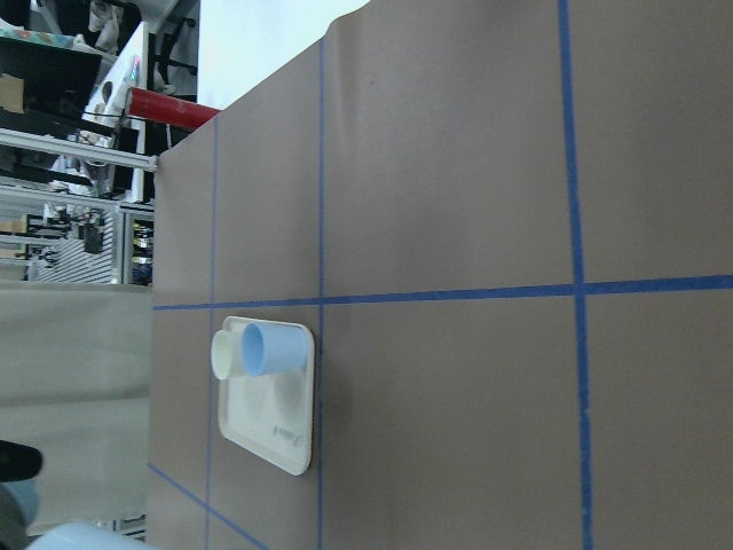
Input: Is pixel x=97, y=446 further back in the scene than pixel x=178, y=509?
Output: Yes
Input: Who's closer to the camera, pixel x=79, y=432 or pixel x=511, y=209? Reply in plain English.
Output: Of pixel x=79, y=432 and pixel x=511, y=209, the shallower in depth is pixel x=511, y=209.
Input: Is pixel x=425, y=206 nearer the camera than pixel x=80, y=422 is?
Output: Yes
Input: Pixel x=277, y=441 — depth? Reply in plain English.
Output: Pixel x=277, y=441 lies at roughly 84.0 cm from the camera.
